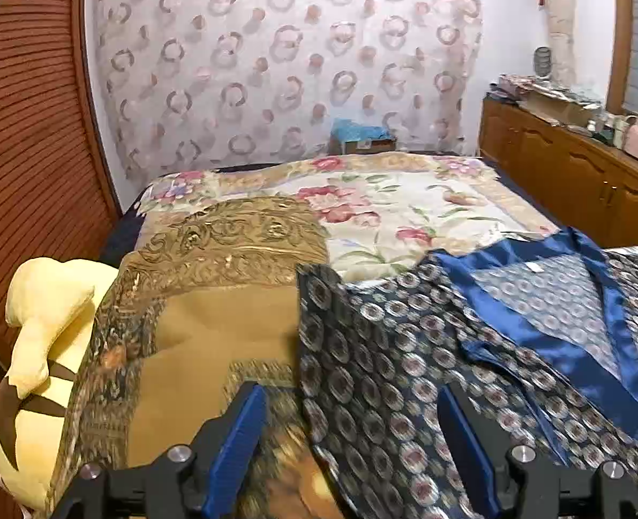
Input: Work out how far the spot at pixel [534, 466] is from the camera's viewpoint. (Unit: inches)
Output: ~2.1in.
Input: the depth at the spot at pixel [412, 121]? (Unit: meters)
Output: ~1.887m.
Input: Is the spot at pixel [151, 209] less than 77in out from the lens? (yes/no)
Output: Yes.
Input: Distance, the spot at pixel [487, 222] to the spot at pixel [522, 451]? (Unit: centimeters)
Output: ~96.5cm.
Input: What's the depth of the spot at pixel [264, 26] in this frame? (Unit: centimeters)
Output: ~147.6cm.
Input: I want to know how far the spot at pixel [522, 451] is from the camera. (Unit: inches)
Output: ~2.3in.
